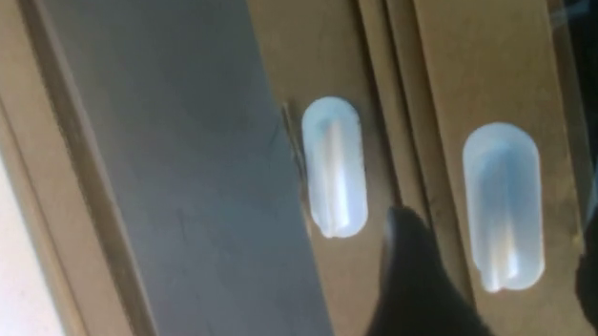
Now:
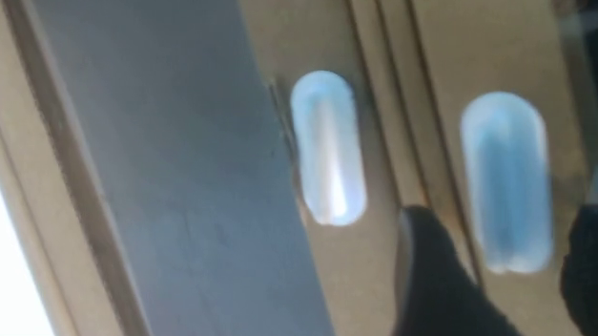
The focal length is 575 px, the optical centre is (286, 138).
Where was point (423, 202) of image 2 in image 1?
[424, 216]
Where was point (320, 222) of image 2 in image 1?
[326, 235]
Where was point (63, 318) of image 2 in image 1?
[74, 319]
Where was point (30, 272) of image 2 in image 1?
[42, 275]
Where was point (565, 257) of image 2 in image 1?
on the gripper
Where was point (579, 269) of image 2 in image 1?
on the gripper
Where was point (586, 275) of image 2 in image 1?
on the gripper
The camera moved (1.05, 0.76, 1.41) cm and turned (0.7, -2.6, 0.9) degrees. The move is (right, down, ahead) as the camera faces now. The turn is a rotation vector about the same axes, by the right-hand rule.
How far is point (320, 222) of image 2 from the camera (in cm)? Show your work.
In image 1: (326, 235)
Lens distortion: small
Corrected for the turn = (326, 235) rotated by (-0.7, 2.6, -0.9) degrees = (354, 242)
Shift in x = 354 - 320 = 34 px
Pixels from centre = 354 - 286 = 68 px
Depth = (focal length * move right - pixels from centre * move ahead) / shift = (575 * 1.05 - 68 * 1.41) / 34 = (603.75 - 95.88) / 34 = 507.87 / 34 = 14.9 cm
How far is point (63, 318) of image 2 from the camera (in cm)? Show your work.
In image 1: (74, 319)
Lens distortion: small
Corrected for the turn = (74, 319) rotated by (-0.7, 2.6, -0.9) degrees = (105, 327)
Shift in x = 105 - 63 = 42 px
Pixels from centre = 105 - 286 = -181 px
Depth = (focal length * move right - pixels from centre * move ahead) / shift = (575 * 1.05 - (-181) * 1.41) / 42 = (603.75 - (-255.21)) / 42 = 858.96 / 42 = 20.5 cm
